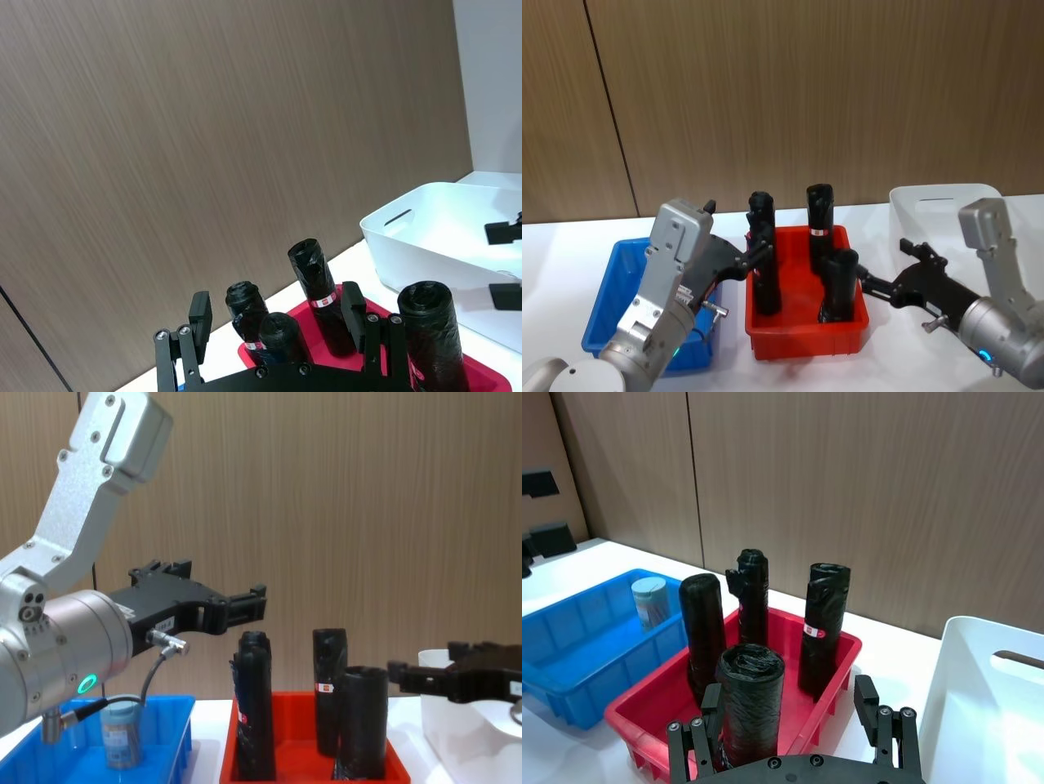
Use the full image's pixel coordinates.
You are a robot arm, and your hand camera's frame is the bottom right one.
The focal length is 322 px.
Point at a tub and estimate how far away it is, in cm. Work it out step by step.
Pixel: (649, 601)
Endpoints: (635, 606), (667, 599)
Span in the image = √((667 − 635)² + (606 − 599)²) = 33 px
Physical span ≈ 4.6 cm
Distance from the camera = focal length × physical span ÷ span in the image = 322 × 4.6 ÷ 33 = 44.9 cm
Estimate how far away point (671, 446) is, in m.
0.633
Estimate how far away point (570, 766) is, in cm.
32.1
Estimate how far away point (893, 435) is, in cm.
44.0
